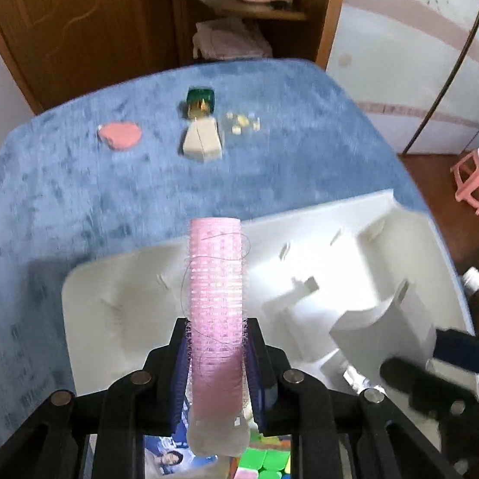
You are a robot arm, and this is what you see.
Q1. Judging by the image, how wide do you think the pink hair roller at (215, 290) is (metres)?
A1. 0.021 m.

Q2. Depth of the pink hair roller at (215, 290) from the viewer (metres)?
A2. 0.105 m.

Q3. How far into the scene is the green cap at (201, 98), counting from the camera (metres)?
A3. 0.314 m.

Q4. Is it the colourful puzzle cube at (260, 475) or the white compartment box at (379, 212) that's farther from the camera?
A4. The white compartment box.

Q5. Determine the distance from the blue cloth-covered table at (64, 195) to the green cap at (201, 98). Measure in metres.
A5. 0.225 m.

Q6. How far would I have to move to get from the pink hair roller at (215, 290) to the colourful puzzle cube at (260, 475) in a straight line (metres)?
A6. 0.156 m.

